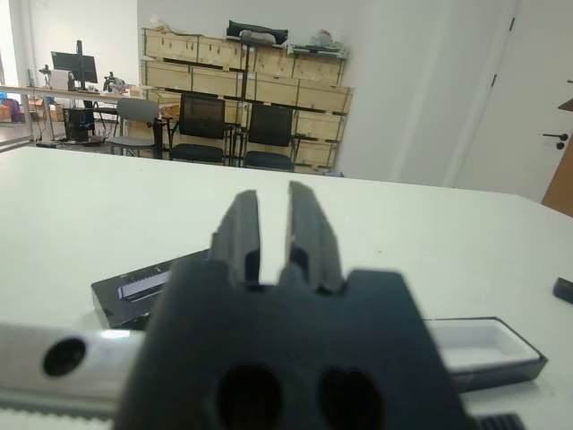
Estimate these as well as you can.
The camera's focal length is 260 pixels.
camera to point (522, 41) distance pls -> 1.76 m
is point (486, 243) more distant from the lens than point (79, 137) -> no
If I drew a straight line from point (226, 191) to point (522, 41), how long would it be? -> 2.52 m
Work out how far point (73, 62) is from the camera's viewpoint. -> 2.92 m
0.87 m: is point (226, 191) farther than that from the camera? -> no
Checking: how far is point (551, 138) from my camera right now? -> 1.53 m
Point (410, 159) is how far from the camera? -> 2.29 m
